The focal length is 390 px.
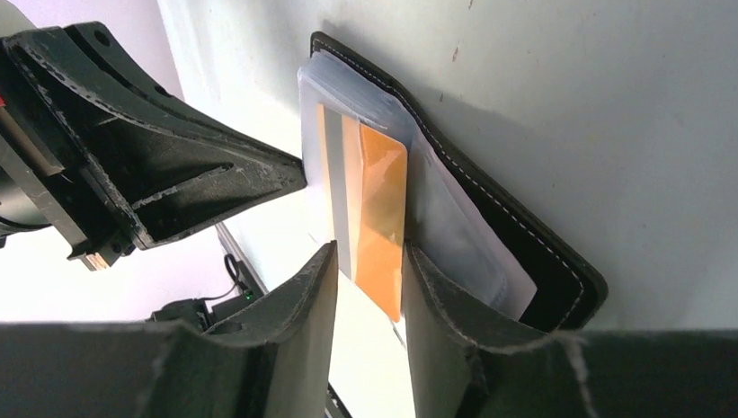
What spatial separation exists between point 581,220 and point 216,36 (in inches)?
14.00

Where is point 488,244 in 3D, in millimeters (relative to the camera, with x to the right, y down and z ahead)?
(37, 11, 119)

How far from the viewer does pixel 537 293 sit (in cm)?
10.7

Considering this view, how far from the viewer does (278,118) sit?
10.66 inches

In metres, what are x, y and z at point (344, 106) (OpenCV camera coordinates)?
(-0.009, -0.037, 0.142)

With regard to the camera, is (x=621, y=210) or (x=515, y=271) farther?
(x=515, y=271)

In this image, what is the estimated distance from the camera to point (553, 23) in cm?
8.8

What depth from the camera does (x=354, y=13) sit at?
0.154 metres

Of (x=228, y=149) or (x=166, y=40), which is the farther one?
(x=166, y=40)

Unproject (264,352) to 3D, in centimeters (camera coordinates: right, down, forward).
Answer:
(-1.3, 1.8, 4.8)

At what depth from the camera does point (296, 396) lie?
0.218 ft

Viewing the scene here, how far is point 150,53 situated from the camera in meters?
0.635

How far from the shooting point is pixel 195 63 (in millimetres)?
474

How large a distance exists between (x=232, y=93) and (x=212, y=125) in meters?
0.197

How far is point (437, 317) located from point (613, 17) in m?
0.070

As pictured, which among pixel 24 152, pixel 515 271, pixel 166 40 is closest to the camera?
pixel 515 271

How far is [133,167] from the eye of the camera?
18.2 centimetres

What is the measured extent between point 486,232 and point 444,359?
0.061m

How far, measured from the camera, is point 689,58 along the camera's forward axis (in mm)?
68

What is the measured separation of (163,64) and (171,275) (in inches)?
16.43

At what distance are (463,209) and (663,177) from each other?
55mm

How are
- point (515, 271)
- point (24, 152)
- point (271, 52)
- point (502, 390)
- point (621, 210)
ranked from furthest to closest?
1. point (271, 52)
2. point (24, 152)
3. point (515, 271)
4. point (621, 210)
5. point (502, 390)

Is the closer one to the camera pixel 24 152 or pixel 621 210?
pixel 621 210
